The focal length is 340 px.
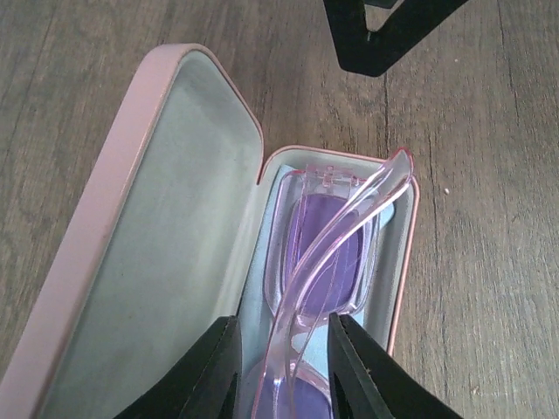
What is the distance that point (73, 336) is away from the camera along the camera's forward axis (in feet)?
0.257

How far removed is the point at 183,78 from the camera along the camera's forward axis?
10.2cm

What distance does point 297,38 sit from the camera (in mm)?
194

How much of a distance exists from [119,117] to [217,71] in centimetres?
3.4

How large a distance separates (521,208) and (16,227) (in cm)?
25.3

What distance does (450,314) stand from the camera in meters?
0.143

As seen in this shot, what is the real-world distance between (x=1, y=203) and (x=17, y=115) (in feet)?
0.187

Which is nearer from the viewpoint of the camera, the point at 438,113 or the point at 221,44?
the point at 438,113

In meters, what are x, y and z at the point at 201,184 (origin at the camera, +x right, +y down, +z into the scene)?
(-0.028, -0.010, 0.119)

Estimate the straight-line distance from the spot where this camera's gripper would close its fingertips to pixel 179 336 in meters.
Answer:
0.040

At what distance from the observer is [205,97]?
11.2 cm

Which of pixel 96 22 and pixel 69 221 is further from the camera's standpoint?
pixel 96 22

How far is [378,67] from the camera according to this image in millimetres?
112

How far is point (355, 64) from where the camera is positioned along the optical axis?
11.4 centimetres

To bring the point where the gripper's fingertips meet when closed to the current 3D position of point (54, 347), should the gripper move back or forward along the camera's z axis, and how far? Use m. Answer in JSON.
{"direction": "back", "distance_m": 0.019}

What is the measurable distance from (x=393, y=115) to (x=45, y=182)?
19.2 cm

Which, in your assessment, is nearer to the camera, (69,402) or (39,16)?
(69,402)

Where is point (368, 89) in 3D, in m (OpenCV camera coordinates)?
(0.045, -0.064, 0.178)

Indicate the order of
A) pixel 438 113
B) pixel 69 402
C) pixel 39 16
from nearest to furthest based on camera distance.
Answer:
pixel 69 402
pixel 438 113
pixel 39 16

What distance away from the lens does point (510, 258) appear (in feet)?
0.478

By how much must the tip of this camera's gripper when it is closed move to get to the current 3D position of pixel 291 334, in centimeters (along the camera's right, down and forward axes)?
(0.3, 1.5, 4.5)

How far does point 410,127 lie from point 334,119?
3.8 cm

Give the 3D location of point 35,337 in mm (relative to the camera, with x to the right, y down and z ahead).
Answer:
(-57, 29, 78)

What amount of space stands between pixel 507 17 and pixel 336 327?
0.639 ft

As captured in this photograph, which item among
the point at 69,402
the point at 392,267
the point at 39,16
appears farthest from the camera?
the point at 39,16

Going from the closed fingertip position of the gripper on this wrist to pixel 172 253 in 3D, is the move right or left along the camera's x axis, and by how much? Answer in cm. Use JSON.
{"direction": "left", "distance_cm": 3.6}

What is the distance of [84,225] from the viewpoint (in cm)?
8.4
